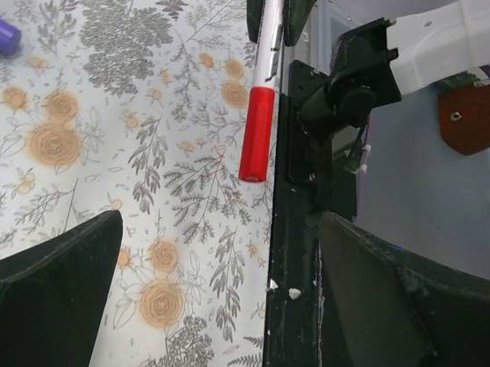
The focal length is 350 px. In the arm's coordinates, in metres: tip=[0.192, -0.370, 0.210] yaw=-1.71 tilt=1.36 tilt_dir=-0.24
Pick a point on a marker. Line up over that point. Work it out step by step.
Marker: pixel (253, 169)
Where the gripper would land: (126, 283)
Offset right in the image ≈ 0.006 m
Offset up in the image ≈ 0.018 m
Image right, in the arm's axes = (cos(yaw), sin(yaw)) = (cos(-1.71), sin(-1.71)) = (-0.139, -0.990)
Image up, in the arm's axes = (-sin(yaw), cos(yaw)) = (0.990, -0.139)
Move = offset right × image right + offset up × image up = 0.006 × (-0.139, -0.990) + 0.018 × (0.990, -0.139) = (0.017, -0.008) m
New position = tip + move = (0.192, -0.370) + (0.017, -0.008) = (0.209, -0.378) m
Distance to move = √(0.017² + (-0.008)²) = 0.019 m
Lined up before moving (within 0.02 m)? 0.019 < 0.02, so yes
